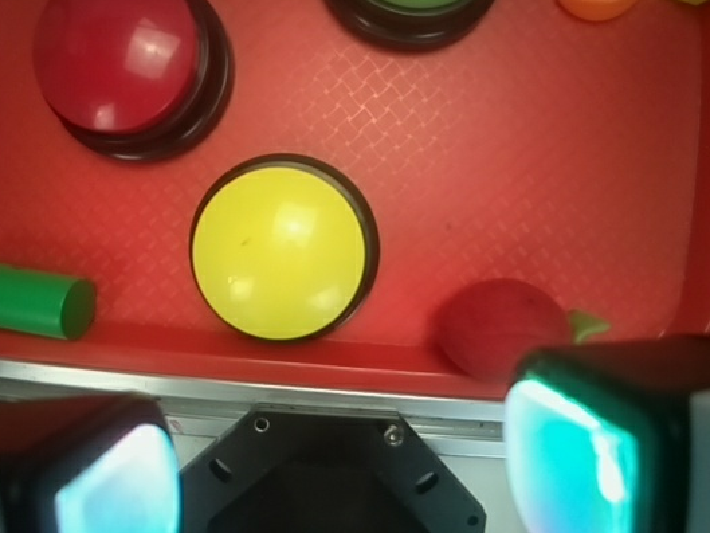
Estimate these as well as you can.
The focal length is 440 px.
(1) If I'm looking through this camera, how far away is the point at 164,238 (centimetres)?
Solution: About 20.7 cm from the camera.
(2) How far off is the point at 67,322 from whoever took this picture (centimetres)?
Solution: Depth: 18.6 cm.
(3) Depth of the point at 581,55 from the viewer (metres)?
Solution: 0.209 m.
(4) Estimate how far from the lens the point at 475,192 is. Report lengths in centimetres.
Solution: The point at 475,192 sits about 21.1 cm away.
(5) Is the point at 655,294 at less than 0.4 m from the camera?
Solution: Yes
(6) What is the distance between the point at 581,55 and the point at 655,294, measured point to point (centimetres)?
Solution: Around 12.4 cm.
